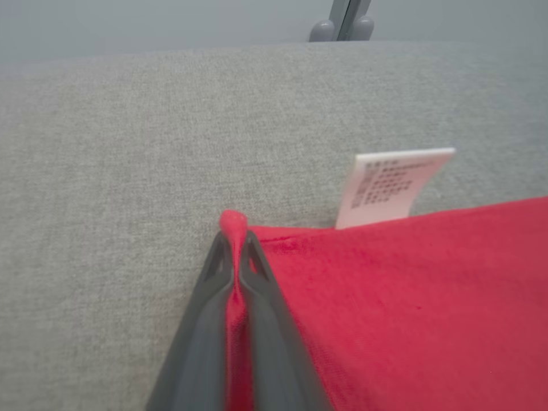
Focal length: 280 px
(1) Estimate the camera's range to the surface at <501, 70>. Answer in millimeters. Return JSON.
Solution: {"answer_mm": 201}
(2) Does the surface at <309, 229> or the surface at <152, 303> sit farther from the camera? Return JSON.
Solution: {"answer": "surface at <309, 229>"}
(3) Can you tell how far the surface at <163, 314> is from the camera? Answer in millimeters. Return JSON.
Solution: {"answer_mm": 82}
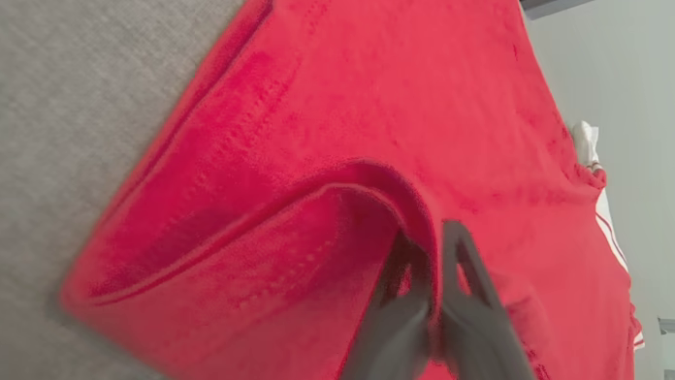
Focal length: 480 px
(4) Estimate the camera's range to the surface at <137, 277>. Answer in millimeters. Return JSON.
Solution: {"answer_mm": 118}
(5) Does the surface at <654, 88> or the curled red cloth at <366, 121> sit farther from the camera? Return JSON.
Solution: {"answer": "surface at <654, 88>"}
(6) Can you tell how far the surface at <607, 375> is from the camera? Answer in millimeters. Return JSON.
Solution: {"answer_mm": 301}
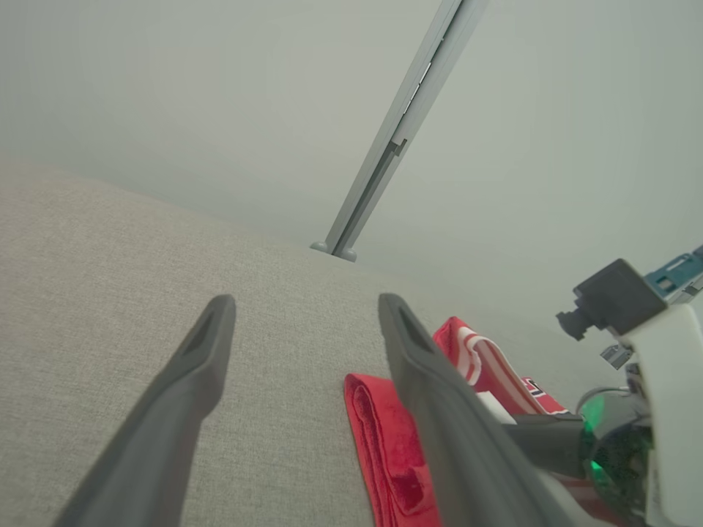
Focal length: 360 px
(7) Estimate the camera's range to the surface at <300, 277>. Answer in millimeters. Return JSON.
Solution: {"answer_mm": 379}
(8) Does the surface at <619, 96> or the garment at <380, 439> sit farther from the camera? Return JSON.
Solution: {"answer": "surface at <619, 96>"}
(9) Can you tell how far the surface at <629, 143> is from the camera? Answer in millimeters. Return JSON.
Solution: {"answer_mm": 829}
